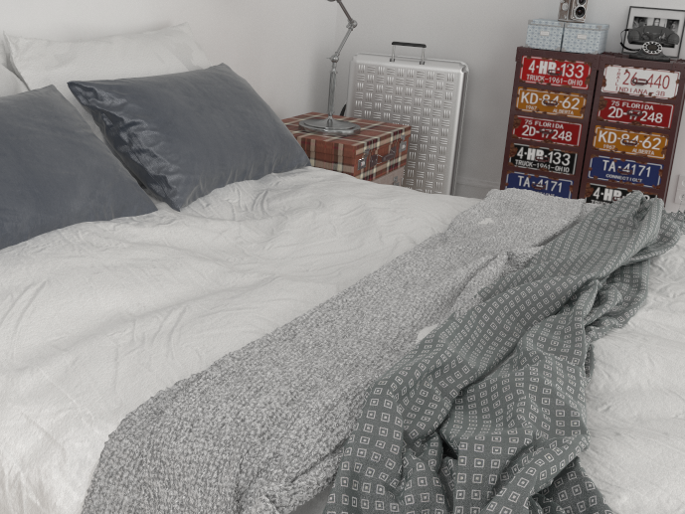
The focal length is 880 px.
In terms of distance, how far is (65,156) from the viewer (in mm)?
2084

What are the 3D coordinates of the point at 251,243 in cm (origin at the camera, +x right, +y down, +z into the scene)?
(-24, -4, 230)

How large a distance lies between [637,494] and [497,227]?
4.00ft

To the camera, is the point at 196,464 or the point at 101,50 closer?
the point at 196,464

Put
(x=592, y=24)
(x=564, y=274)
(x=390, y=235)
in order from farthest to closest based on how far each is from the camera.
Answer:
(x=592, y=24) → (x=390, y=235) → (x=564, y=274)

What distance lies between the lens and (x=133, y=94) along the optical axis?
2.51 meters

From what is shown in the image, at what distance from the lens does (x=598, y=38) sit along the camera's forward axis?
4.01 metres

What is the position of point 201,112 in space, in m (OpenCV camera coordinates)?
(-0.43, -0.44, 2.65)

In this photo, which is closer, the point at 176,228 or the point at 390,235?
the point at 176,228

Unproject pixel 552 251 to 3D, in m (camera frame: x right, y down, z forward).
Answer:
(0.54, -0.02, 2.29)

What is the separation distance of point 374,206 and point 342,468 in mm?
1402

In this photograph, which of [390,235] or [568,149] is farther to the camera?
[568,149]

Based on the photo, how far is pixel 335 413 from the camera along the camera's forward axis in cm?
135

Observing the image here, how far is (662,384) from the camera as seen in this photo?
1703mm

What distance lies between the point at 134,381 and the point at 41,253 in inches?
20.7

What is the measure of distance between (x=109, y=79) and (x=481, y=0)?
2417 millimetres

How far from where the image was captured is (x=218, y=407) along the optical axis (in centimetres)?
135

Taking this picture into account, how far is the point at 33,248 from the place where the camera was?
189cm

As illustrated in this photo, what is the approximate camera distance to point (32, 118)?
2.10 meters

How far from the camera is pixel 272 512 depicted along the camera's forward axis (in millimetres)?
1184

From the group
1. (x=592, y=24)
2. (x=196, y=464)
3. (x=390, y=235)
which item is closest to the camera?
(x=196, y=464)

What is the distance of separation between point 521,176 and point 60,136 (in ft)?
8.81

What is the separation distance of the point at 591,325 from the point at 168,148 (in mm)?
1255
